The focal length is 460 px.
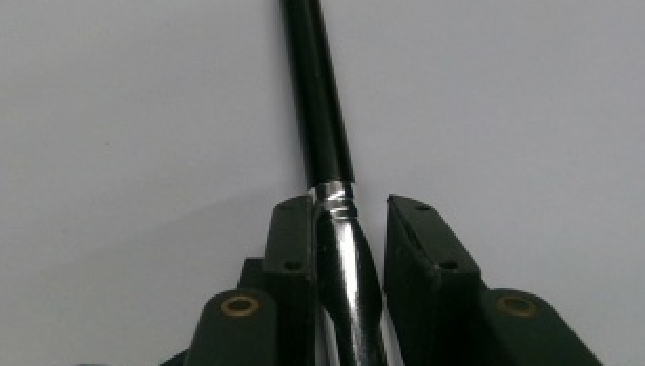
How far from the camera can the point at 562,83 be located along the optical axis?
14.0 cm

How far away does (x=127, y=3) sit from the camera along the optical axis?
0.14m

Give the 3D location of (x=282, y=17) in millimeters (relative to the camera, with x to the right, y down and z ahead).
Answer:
(-12, -49, 139)

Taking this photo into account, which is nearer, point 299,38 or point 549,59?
point 299,38

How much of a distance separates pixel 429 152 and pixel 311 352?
7.0cm

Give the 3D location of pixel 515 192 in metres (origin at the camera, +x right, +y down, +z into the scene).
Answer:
(0.052, 0.003, 0.124)

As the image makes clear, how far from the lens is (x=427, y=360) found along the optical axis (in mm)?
73

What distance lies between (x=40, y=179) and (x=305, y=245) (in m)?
0.08

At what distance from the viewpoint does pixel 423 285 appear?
0.07 metres

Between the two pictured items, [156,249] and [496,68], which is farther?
[496,68]

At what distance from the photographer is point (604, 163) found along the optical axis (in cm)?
13.0

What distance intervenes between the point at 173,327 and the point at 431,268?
6.3 centimetres

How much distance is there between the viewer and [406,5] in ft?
0.48

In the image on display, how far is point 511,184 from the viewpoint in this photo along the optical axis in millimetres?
125

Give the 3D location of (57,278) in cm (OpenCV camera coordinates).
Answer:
(-6.3, 2.3, 10.3)

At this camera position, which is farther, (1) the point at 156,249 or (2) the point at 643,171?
(2) the point at 643,171

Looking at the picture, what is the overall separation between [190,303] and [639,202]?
12.1 centimetres

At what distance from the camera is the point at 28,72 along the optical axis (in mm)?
124

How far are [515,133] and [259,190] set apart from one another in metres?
0.07

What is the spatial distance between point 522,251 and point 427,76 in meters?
0.06

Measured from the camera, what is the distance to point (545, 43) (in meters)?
0.14
